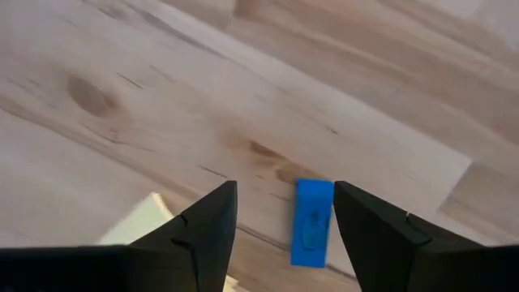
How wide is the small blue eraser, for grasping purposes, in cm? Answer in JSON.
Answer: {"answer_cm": 1.9}
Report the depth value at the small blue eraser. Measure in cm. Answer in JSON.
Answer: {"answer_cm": 14.2}
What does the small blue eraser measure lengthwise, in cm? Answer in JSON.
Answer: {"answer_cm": 5.0}
